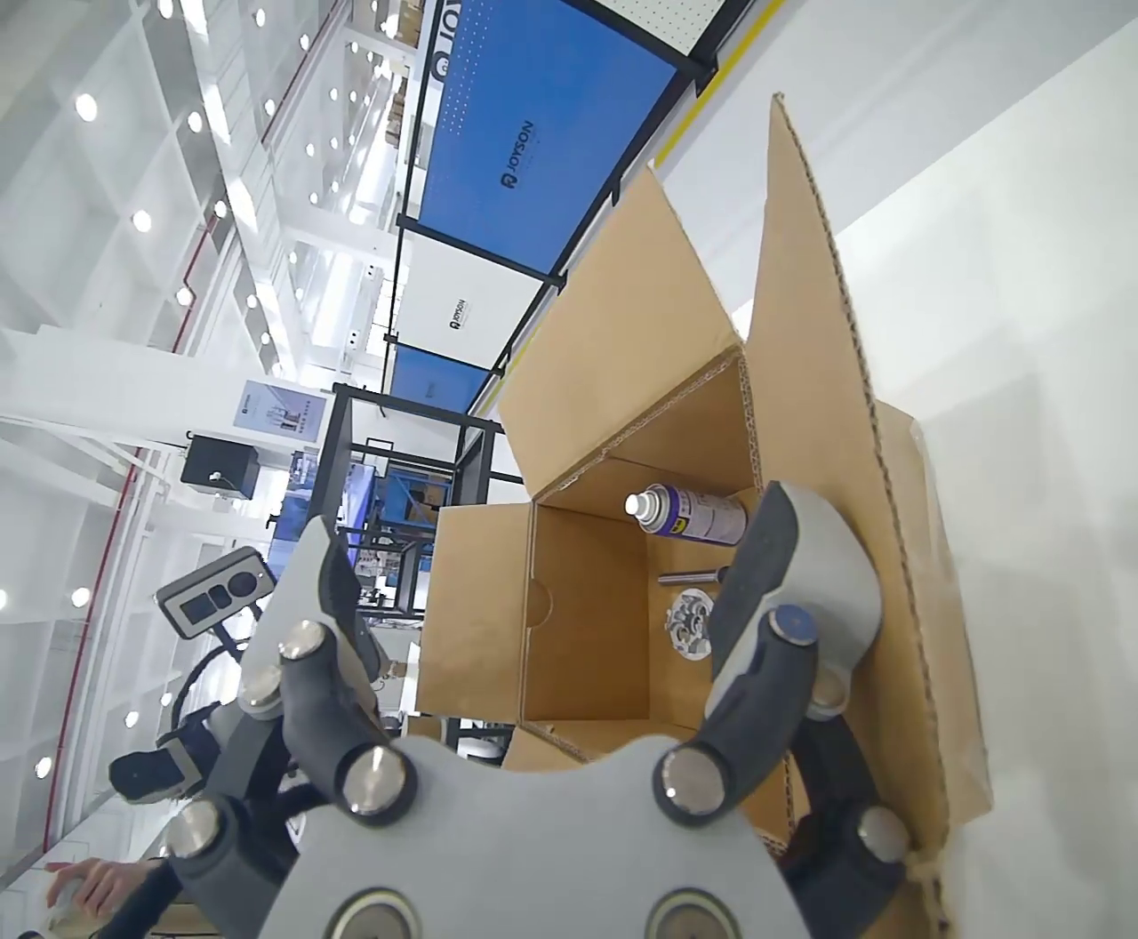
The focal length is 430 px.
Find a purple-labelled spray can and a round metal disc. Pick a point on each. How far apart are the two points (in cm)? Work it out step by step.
Purple-labelled spray can: at (699, 517), depth ~ 35.6 cm
Round metal disc: at (688, 625), depth ~ 35.9 cm
Difference in the image plane ~ 9.0 cm
Depth difference = 35.9 - 35.6 = 0.3 cm
Straight-line distance = sqrt(difference in the image plane**2 + depth difference**2) = sqrt(9.0**2 + 0.3**2) = 9.0 cm
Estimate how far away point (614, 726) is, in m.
0.404
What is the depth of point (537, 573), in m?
0.453
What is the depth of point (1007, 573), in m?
0.222
